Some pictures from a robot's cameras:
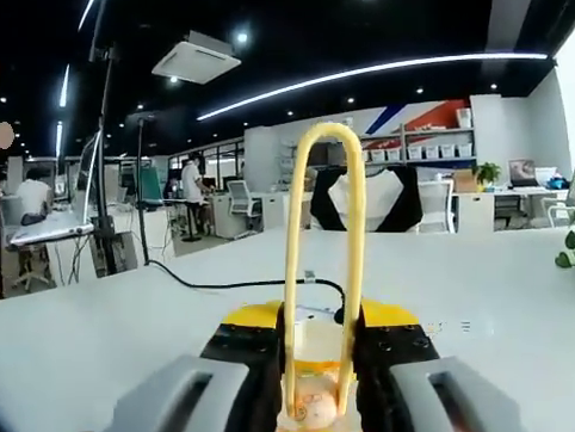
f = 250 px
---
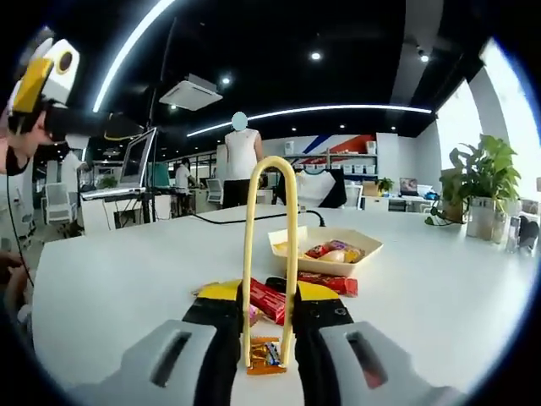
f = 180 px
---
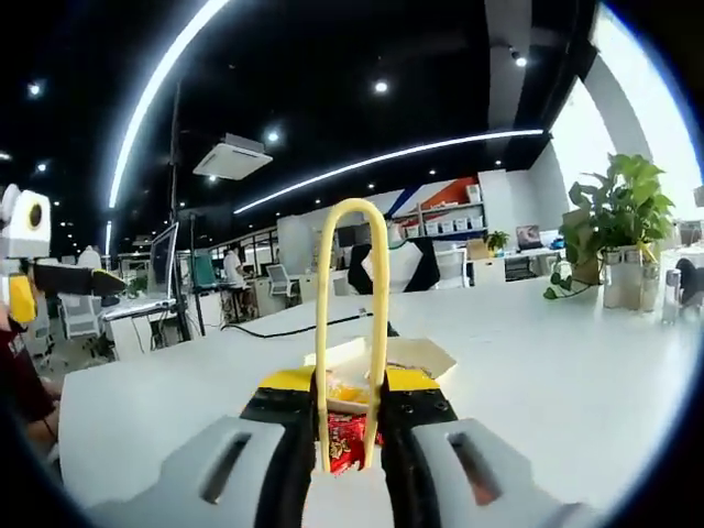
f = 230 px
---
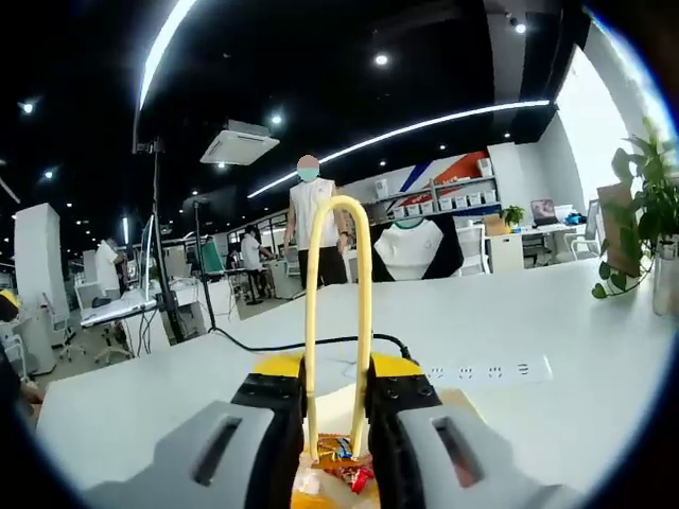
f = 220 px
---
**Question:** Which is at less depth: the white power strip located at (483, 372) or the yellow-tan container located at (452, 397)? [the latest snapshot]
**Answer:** the yellow-tan container

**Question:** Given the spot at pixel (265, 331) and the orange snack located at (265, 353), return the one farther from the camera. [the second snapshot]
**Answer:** the spot at pixel (265, 331)

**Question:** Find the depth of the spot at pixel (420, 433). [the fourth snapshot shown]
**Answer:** approximately 4.4 cm

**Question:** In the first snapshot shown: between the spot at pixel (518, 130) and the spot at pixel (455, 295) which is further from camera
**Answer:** the spot at pixel (518, 130)

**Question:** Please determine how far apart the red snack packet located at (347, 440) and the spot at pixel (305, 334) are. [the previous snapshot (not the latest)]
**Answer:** approximately 42.5 cm

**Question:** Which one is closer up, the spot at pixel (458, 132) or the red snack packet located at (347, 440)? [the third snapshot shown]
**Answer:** the red snack packet located at (347, 440)

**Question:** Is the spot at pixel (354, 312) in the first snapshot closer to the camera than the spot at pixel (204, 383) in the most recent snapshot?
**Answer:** yes

